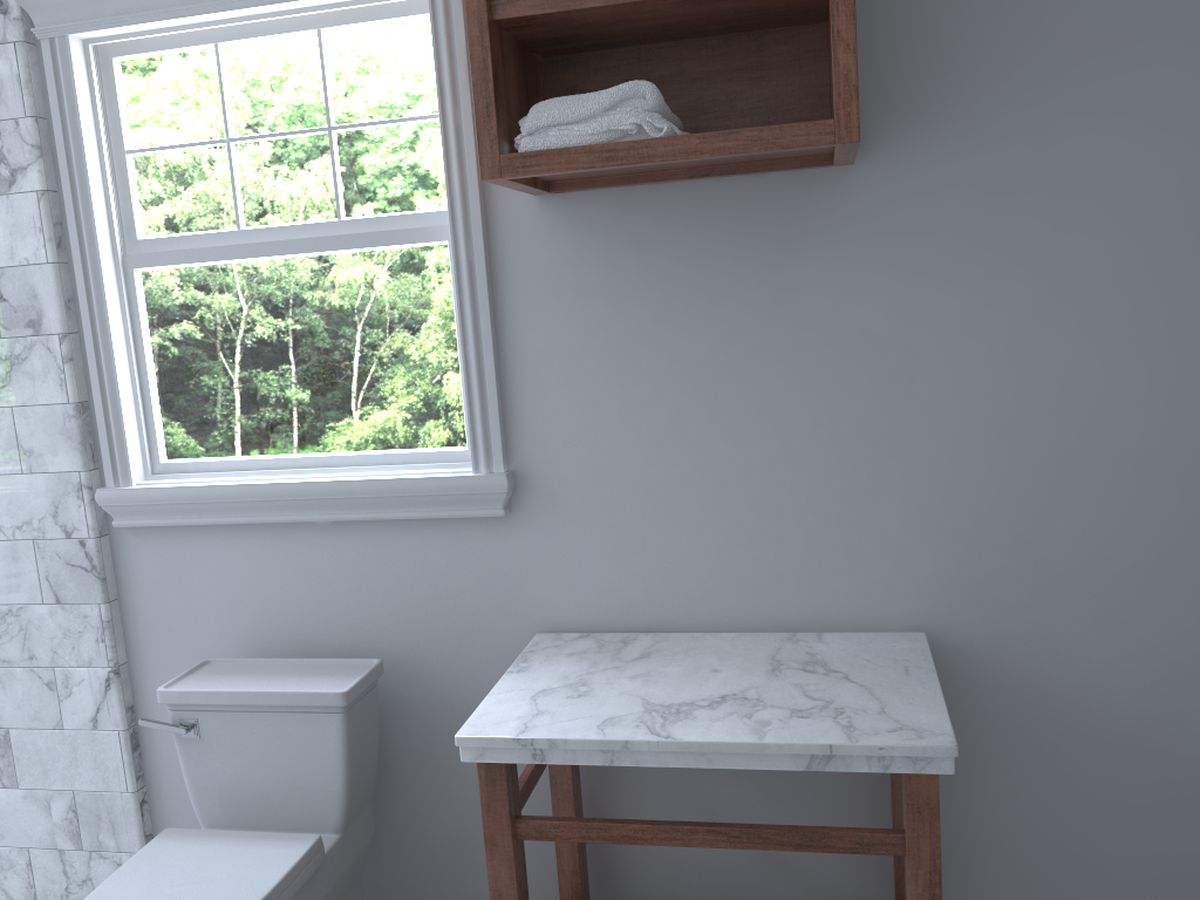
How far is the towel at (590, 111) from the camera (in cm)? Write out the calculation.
Edges: (514, 140), (681, 121)
Real span ≈ 30.9 cm
Span in the image = √((681 - 514)² + (140 - 121)²) = 168 px
Focal length ≈ 1040 px
Distance from the camera = focal length · real span / span in the image = 1040 · 30.9 / 168 = 191.3 cm
